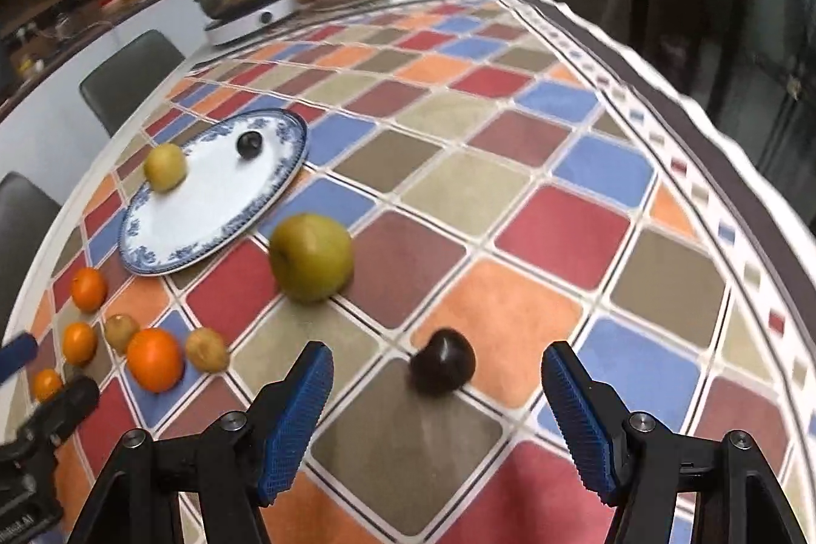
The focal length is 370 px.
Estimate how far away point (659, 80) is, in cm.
33.2
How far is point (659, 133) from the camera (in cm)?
27.4
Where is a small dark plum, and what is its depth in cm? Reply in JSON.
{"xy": [443, 365], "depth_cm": 15.6}
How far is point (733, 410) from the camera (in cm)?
13.2
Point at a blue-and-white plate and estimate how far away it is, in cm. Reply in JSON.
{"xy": [167, 231], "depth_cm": 27.1}
